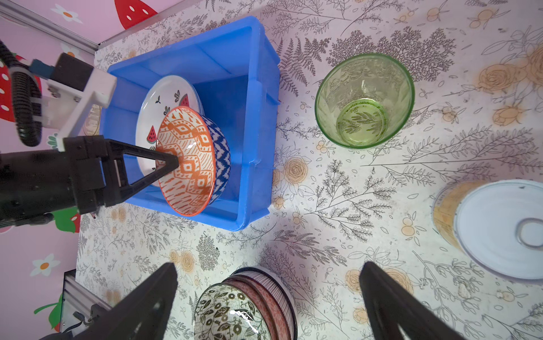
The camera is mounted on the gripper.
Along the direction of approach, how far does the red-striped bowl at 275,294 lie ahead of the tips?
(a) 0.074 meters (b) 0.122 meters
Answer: a
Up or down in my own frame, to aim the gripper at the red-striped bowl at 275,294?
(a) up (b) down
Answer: b
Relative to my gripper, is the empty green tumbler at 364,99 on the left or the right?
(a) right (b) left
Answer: a
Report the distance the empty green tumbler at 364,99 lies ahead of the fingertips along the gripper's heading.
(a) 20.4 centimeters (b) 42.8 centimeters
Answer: a
